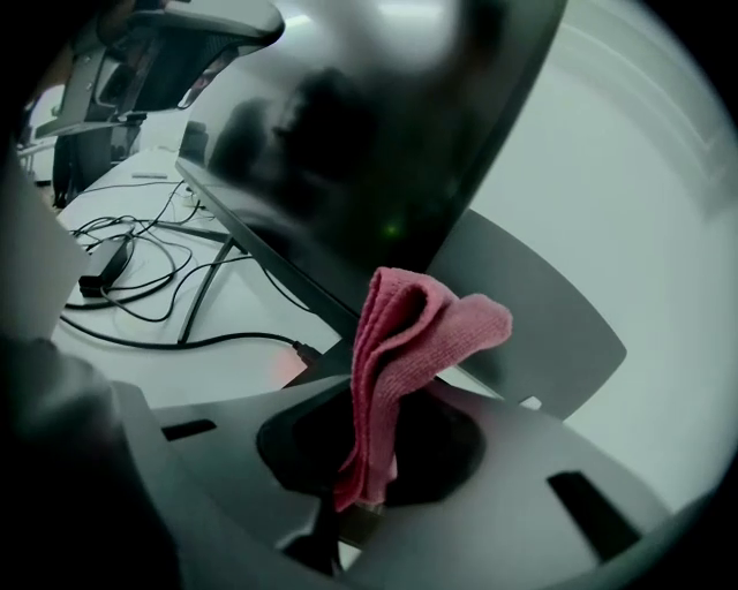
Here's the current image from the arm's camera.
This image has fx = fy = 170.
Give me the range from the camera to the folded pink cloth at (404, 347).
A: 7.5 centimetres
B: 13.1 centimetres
A: 7.5 centimetres
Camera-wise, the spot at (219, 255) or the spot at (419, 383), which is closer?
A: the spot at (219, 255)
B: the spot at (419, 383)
B: the spot at (419, 383)
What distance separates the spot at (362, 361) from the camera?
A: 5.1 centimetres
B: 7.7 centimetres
B: 7.7 centimetres
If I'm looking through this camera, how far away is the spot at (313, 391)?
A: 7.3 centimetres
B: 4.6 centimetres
A: 7.3 centimetres
